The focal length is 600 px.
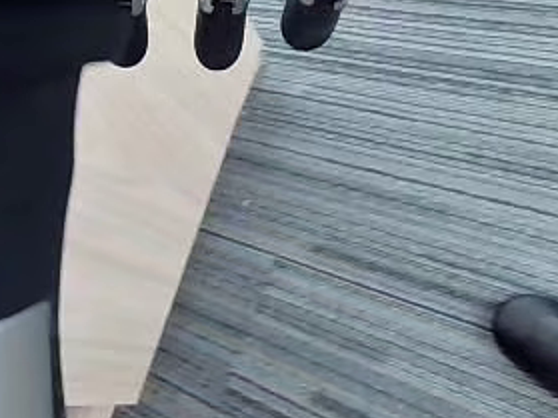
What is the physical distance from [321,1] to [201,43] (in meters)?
0.04

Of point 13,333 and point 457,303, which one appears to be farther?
point 457,303

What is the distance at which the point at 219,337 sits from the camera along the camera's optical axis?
0.67m

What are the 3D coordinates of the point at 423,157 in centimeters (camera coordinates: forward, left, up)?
(66.0, -13.9, 5.2)

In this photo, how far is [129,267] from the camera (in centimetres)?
60.4

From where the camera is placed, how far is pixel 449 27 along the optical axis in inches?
27.00

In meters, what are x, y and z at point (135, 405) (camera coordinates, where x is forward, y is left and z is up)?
(0.676, 0.164, -0.227)

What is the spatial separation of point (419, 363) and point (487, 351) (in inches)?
2.26

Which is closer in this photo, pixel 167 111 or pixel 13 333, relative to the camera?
pixel 13 333

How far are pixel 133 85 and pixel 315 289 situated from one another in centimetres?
28.9

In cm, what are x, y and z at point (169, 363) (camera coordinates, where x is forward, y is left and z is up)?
(67.8, 12.4, -17.6)

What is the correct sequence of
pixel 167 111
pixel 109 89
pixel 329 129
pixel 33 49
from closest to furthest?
pixel 33 49, pixel 109 89, pixel 167 111, pixel 329 129

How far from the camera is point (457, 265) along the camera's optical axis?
0.62m

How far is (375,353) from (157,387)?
0.24m

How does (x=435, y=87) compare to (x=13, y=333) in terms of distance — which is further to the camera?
(x=435, y=87)

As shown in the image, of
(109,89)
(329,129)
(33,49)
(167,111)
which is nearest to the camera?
(33,49)

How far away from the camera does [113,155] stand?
0.51 metres

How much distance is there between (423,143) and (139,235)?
0.993 feet

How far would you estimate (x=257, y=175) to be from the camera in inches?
27.84

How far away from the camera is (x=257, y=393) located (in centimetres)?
64.3

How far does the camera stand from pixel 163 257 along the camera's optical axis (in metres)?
0.66

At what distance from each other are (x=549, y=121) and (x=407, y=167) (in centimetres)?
12.6

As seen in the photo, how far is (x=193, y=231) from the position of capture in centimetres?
70.0
